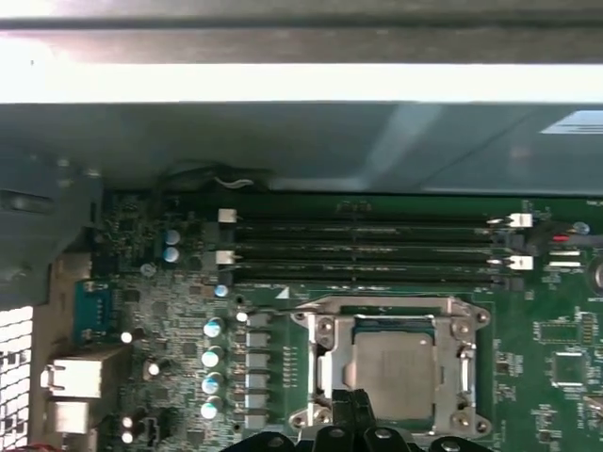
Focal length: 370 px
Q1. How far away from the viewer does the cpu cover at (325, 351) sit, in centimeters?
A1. 19 centimeters

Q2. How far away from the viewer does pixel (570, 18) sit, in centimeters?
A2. 5 centimeters

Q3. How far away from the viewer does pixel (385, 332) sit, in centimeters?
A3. 18 centimeters

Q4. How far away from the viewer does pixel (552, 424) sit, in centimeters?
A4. 19 centimeters

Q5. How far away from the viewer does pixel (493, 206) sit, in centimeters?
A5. 19 centimeters

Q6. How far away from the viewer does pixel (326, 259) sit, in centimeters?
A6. 19 centimeters

